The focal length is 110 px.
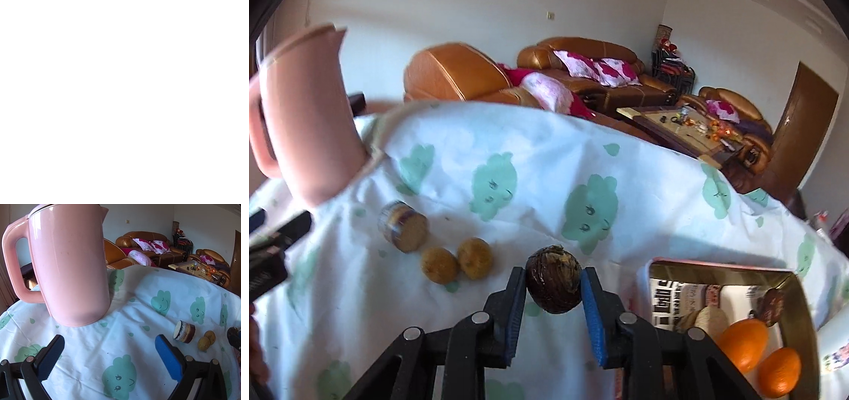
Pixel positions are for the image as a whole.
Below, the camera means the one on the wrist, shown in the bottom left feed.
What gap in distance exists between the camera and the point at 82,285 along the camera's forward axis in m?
0.156

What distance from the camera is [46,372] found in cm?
5.4

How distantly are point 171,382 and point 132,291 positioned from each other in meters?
0.196

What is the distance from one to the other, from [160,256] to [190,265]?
0.683 meters

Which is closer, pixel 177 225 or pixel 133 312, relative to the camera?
pixel 133 312

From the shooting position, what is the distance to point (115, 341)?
0.533 ft

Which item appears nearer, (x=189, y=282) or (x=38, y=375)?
(x=38, y=375)

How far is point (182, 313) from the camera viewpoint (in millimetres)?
213

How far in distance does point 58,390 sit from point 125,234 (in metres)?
2.802

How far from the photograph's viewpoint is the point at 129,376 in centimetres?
11.7

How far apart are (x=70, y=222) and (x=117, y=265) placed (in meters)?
0.834

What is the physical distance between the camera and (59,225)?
94mm

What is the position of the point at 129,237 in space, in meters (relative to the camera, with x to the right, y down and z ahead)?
(0.226, -1.443, 2.146)

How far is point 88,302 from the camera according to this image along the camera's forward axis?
0.578 ft

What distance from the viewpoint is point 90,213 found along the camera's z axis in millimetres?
106

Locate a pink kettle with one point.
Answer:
(70, 266)

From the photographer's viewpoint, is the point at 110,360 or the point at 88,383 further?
the point at 110,360

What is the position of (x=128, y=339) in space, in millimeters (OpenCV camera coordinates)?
(13, 58, 162)
